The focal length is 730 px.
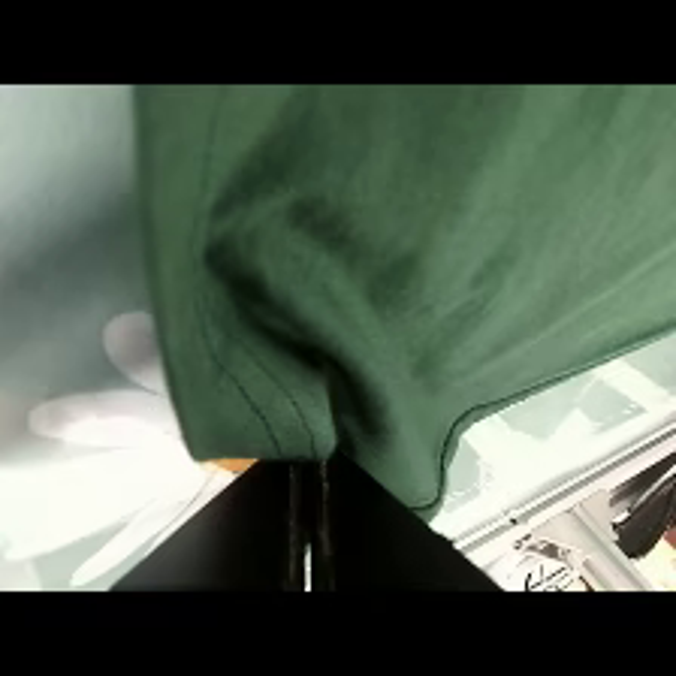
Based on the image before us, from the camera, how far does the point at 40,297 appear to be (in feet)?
0.319

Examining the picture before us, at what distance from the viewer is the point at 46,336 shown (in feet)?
0.339

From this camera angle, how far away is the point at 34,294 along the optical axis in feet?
0.316

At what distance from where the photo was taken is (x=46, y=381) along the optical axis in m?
0.111
